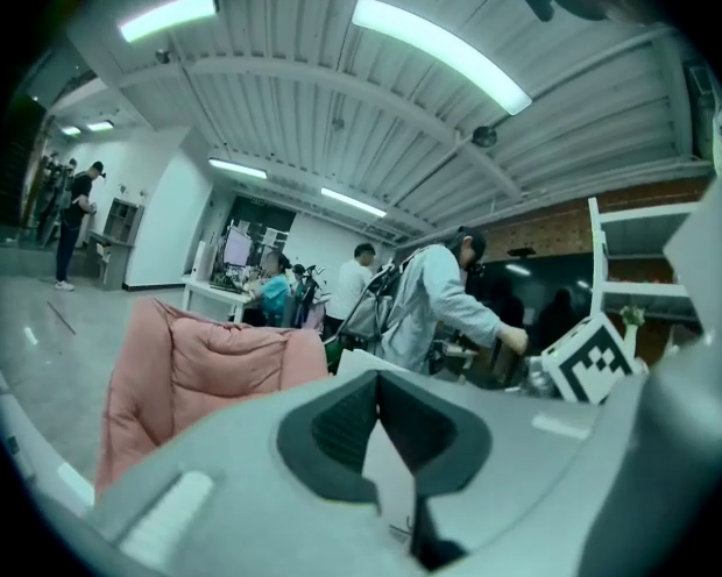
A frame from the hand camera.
lens-to-spot at (295, 319) distance	1.57 m
lens-to-spot at (252, 145) distance	2.21 m
lens-to-spot at (465, 191) distance	2.13 m
lens-to-spot at (511, 150) distance	1.17 m
